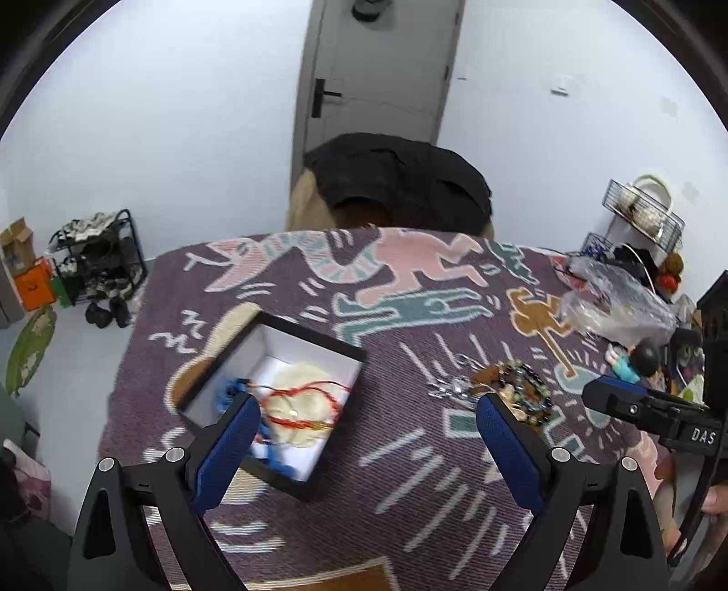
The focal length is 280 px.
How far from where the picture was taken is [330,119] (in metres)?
1.263

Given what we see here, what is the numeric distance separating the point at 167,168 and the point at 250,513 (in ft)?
5.562

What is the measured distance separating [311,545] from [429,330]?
26.4 centimetres

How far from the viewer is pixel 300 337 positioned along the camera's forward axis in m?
0.235

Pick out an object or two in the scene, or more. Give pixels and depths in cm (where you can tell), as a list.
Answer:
- red cord bracelet (298, 405)
- shoe rack (98, 259)
- black jacket (401, 182): 61.0 cm
- black jewelry box (314, 459)
- blue bracelet (230, 389)
- crumpled clear plastic bag (614, 305)

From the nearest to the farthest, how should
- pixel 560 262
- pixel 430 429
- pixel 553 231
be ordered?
pixel 430 429 → pixel 560 262 → pixel 553 231

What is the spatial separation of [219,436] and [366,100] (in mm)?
1709

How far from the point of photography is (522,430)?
0.082 meters

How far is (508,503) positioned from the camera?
18.2cm

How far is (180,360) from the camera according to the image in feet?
0.798

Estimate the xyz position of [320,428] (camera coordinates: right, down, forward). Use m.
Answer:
(-0.038, 0.093, 0.216)

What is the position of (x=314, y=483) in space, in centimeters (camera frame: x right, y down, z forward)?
(-4.0, 12.8, 18.5)

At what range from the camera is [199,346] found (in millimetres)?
263

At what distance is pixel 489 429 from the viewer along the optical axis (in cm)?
9.9

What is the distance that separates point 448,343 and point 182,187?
164.7 centimetres

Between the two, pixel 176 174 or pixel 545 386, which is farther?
pixel 176 174

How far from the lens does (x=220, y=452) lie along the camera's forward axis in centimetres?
7.3

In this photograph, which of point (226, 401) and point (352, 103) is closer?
point (226, 401)
